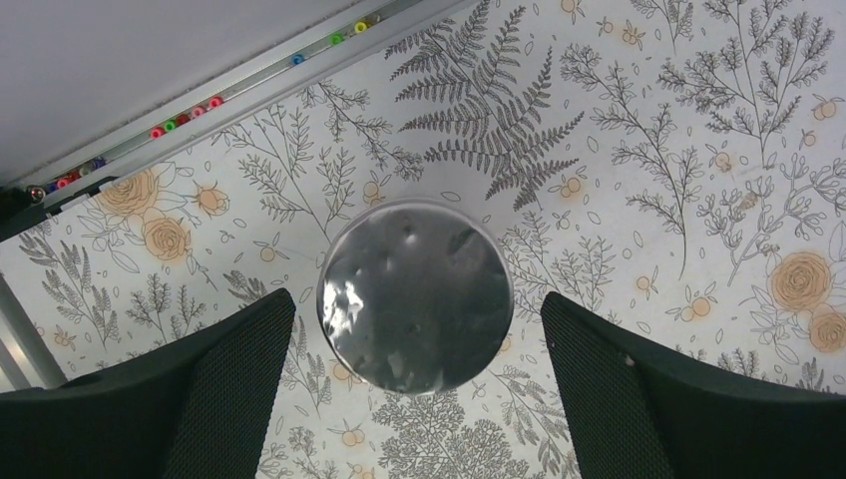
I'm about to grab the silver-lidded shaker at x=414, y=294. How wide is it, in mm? Roughly 54 millimeters.
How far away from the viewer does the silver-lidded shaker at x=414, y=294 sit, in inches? Looks like 4.7 inches.
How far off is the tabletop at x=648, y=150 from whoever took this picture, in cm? The camera is 26.3 centimeters from the tabletop at x=648, y=150.
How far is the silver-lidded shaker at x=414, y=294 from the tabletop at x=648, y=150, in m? Roughly 0.214 meters.
